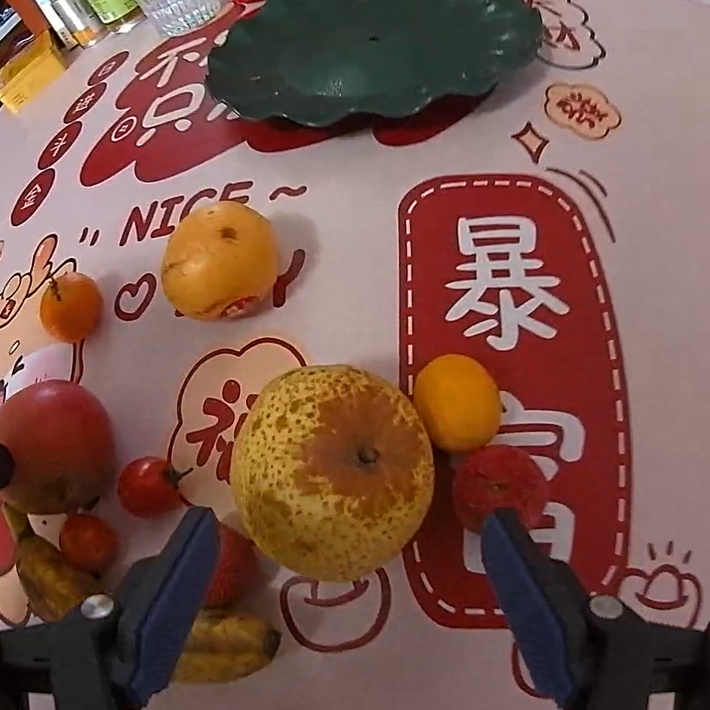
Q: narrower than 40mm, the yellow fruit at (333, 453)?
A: No
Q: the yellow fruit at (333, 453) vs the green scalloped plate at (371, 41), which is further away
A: The green scalloped plate
